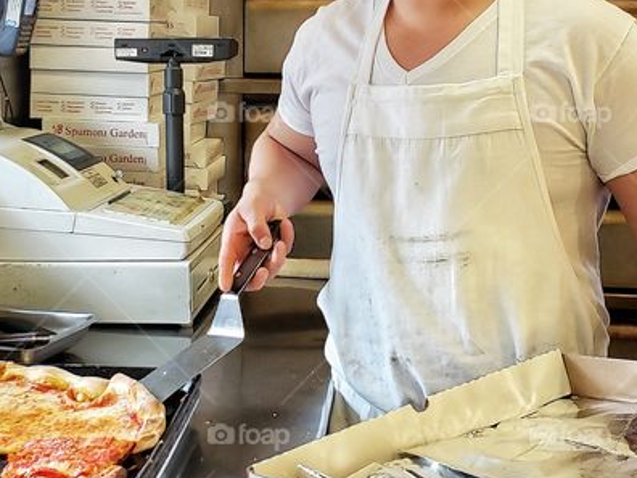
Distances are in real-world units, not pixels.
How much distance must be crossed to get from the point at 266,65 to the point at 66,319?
1.45 m

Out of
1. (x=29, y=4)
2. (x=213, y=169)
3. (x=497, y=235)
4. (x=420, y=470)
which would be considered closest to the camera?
(x=420, y=470)

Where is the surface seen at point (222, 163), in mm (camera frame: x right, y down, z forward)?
(-263, -207, 3185)

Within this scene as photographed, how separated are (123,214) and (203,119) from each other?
0.83 metres

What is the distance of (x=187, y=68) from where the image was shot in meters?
2.89

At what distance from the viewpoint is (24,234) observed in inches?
89.7

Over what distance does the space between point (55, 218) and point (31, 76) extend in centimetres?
68

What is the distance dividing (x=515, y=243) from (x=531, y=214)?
48 mm

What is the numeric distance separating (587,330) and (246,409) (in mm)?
551

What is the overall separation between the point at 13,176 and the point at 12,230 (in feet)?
0.36

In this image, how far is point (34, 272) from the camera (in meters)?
2.28

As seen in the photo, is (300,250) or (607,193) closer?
(607,193)

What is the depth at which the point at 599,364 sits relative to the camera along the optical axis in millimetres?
1643

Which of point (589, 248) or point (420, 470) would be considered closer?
point (420, 470)

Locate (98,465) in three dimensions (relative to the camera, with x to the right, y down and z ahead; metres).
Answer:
(-0.29, 0.30, 1.51)

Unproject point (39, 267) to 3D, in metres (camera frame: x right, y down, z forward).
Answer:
(-0.55, 0.06, 2.27)

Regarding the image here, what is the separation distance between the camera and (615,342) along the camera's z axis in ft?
11.1

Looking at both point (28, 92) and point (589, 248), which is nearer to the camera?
point (589, 248)

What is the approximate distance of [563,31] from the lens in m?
1.70

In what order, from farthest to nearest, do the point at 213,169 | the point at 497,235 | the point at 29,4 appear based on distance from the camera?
the point at 213,169
the point at 29,4
the point at 497,235

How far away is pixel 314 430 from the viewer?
1.84 metres

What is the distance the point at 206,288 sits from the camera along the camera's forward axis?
243cm

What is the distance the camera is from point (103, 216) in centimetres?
227
